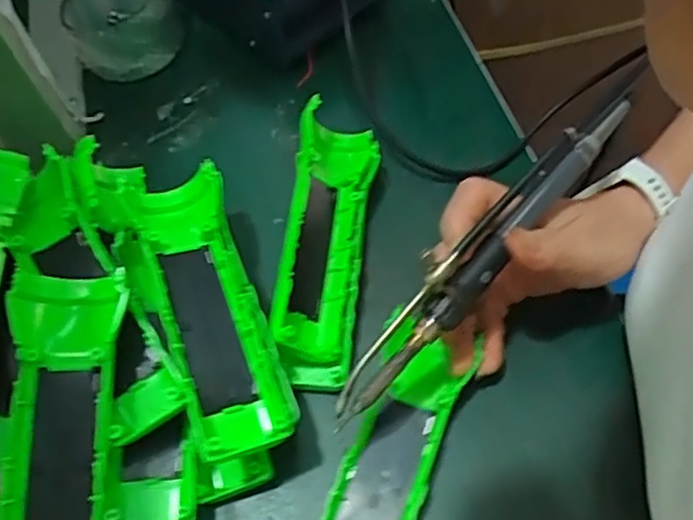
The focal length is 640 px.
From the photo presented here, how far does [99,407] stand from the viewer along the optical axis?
0.297 meters

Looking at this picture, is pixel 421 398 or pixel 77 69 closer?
pixel 421 398

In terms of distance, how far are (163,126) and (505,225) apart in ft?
0.917

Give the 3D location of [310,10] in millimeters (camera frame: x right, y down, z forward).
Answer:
(-26, -179, 458)

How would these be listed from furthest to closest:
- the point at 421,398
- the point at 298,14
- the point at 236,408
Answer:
the point at 298,14 > the point at 421,398 > the point at 236,408

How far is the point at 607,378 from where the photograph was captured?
361 mm

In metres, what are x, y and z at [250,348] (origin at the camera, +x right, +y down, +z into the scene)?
(-0.049, 0.045, 0.326)

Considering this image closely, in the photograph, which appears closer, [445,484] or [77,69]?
[445,484]

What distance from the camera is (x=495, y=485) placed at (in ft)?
1.087

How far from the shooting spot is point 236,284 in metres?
0.344

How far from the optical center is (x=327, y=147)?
429mm

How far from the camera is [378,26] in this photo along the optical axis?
48.3cm

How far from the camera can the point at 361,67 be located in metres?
0.465

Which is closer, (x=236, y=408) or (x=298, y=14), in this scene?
(x=236, y=408)

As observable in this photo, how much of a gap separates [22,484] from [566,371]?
0.283 metres

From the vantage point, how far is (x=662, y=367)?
29.5 centimetres

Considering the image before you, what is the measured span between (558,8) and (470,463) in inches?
24.35

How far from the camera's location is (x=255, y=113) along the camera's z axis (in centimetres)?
47.2

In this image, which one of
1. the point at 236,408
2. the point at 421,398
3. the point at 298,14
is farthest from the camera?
the point at 298,14

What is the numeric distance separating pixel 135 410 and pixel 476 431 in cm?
17.9

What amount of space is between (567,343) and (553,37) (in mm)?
539

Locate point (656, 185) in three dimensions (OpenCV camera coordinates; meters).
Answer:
(0.174, -0.042, 0.358)

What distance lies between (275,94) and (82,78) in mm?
158
